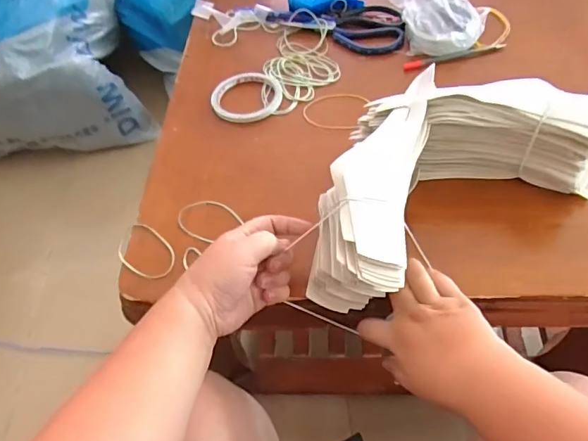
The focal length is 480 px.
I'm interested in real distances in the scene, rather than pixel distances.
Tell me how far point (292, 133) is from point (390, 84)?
0.157m

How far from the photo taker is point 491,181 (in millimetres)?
531

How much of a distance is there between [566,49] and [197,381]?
0.614 metres

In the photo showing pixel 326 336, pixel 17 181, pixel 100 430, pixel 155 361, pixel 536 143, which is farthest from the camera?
pixel 17 181

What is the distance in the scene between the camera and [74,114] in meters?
1.097

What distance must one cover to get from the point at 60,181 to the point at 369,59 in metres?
0.839

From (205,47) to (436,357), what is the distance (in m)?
0.559

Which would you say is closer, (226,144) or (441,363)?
(441,363)

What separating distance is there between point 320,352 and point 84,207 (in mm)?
664

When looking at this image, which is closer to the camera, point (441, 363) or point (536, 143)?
point (441, 363)

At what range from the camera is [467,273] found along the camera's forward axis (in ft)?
1.547

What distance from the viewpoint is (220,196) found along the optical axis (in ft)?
1.790

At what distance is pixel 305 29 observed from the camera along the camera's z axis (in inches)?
28.33

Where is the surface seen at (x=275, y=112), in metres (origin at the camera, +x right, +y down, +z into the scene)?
(-0.024, -0.142, 0.626)

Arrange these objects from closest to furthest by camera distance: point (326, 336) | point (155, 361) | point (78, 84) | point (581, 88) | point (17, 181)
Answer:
point (155, 361), point (581, 88), point (326, 336), point (78, 84), point (17, 181)

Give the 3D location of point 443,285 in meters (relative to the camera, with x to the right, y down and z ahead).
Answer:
(0.133, 0.058, 0.421)

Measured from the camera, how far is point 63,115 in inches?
43.04

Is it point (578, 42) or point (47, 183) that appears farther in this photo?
point (47, 183)

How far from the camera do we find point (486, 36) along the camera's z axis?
2.165 feet

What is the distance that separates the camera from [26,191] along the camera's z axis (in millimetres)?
1152

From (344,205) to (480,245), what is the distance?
17.9cm

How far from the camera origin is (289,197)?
546 millimetres

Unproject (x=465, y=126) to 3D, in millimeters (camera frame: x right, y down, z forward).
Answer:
(173, -96, 478)
